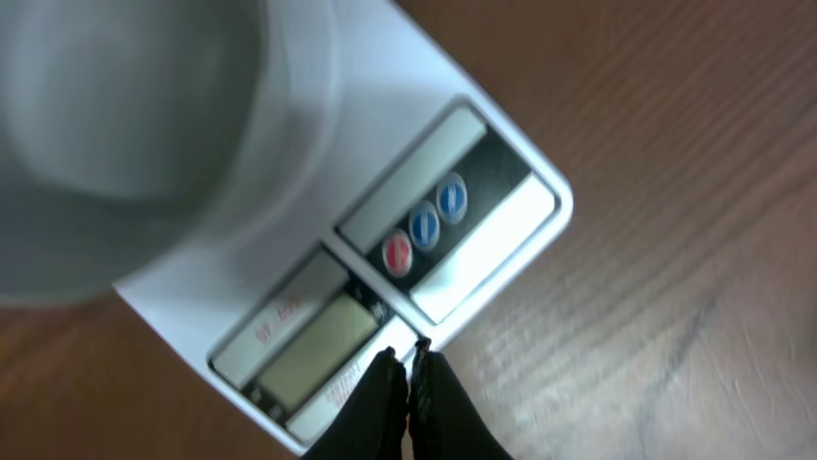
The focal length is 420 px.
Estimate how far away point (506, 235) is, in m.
0.155
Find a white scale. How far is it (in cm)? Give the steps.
Location: (370, 253)
Endpoints: (179, 353), (461, 71)
Size in pixels = √((461 - 179)² + (353 - 71)²) = 399 px
Actual size ≈ 15.0 cm
Depth = focal length · actual size / size in pixels = 420 · 15.0 / 399 = 15.8 cm
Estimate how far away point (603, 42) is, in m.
0.162
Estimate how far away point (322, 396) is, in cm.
16.3
